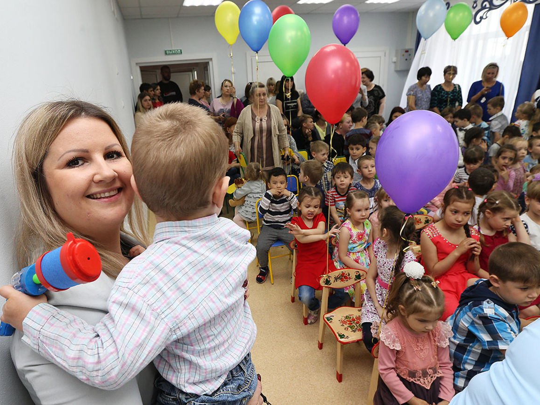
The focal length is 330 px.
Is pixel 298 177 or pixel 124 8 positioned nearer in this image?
pixel 298 177

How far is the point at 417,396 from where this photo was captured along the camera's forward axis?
1649mm

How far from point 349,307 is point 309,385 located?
0.59m

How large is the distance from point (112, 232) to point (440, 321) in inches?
65.1

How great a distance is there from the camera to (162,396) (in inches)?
32.2

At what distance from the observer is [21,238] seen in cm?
74

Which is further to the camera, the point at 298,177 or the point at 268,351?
the point at 298,177

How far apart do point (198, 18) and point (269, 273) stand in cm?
641

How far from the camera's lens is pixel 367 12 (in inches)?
326

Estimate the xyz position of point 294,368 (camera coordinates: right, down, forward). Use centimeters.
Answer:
(18, 118, 233)

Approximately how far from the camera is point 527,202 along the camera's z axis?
261cm

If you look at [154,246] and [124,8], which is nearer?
[154,246]

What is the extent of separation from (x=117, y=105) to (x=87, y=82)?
5.50 ft

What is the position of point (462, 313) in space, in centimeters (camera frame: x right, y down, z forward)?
(100, 57, 167)

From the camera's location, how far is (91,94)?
2.20m

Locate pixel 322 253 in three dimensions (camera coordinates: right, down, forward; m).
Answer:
(0.46, 0.45, 2.84)

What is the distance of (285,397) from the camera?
2111mm

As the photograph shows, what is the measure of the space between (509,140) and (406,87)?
558cm

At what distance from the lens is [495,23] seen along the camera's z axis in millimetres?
6370

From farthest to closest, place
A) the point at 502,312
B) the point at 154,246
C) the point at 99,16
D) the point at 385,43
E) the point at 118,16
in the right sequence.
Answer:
the point at 385,43, the point at 118,16, the point at 99,16, the point at 502,312, the point at 154,246

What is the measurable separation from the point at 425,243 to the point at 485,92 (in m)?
4.84

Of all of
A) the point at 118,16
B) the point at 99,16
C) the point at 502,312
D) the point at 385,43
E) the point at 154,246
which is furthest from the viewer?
the point at 385,43

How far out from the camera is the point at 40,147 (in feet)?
2.36
